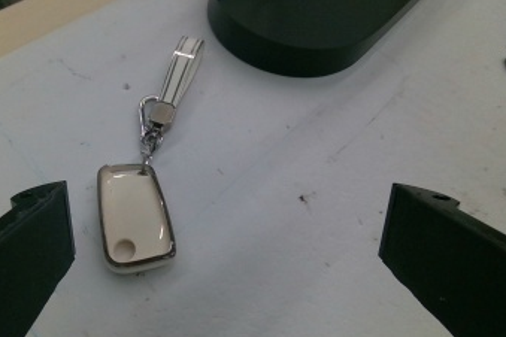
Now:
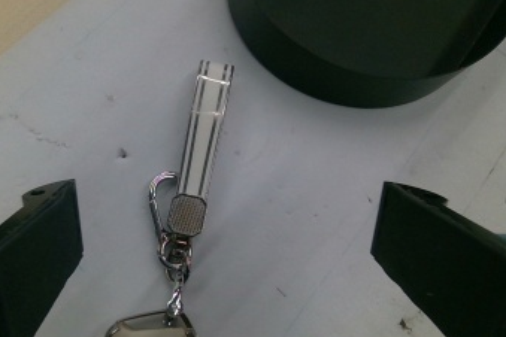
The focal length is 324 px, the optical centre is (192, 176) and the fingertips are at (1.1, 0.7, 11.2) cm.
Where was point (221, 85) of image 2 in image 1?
[194, 51]
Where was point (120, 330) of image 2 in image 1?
[107, 171]
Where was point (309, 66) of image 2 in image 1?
[252, 44]
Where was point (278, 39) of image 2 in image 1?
[233, 28]
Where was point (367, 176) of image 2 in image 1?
[288, 114]
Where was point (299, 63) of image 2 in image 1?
[246, 43]
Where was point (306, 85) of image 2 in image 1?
[253, 60]
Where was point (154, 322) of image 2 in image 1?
[131, 170]
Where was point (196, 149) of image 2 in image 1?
[173, 78]
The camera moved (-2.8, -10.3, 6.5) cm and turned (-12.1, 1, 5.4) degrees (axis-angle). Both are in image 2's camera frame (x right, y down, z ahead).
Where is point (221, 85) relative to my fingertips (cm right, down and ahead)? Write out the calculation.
Same point in image 1: (194, 51)
Lens distortion: small
Corrected for the turn = (194, 51) rotated by (12.1, -1, -5.4) degrees = (172, -35)
Parallax in y = -35 - 85 = -120 px
Pixels from centre = -35 - 176 = -211 px
Depth = (focal length * move down - pixels from centre * move ahead) / parallax = (324 * (-10.3) - (-211) * 6.5) / (-120) = (-3337.2 - (-1371.5)) / (-120) = -1965.7 / (-120) = 16.4 cm
Right of the camera = (x - centre x) * depth / focal length = (221 - 192) * 16.4 / 324 = 1.5 cm
Down from the camera = (y - centre y) * depth / focal length = (85 - 176) * 16.4 / 324 = -4.6 cm
Offset = (right, down, depth) - fingertips = (1.5, -4.6, 16.4) - (1.1, 0.7, 11.2) = (0.4, -5.3, 5.2) cm
Between the fingers? no
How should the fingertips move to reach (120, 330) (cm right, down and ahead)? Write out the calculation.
Same point in image 1: (107, 171)
Lens distortion: small
Corrected for the turn = (107, 171) rotated by (12.1, -1, -5.4) degrees = (95, 110)
Parallax in y = 110 - 330 = -220 px
Pixels from centre = 110 - 176 = -66 px
Depth = (focal length * move down - pixels from centre * move ahead) / parallax = (324 * (-10.3) - (-66) * 6.5) / (-220) = (-3337.2 - (-429)) / (-220) = -2908.2 / (-220) = 13.2 cm
Right of the camera = (x - centre x) * depth / focal length = (120 - 192) * 13.2 / 324 = -2.9 cm
Down from the camera = (y - centre y) * depth / focal length = (330 - 176) * 13.2 / 324 = 6.3 cm
Offset = (right, down, depth) - fingertips = (-2.9, 6.3, 13.2) - (1.1, 0.7, 11.2) = (-4.0, 5.6, 2.0) cm
Between the fingers? no
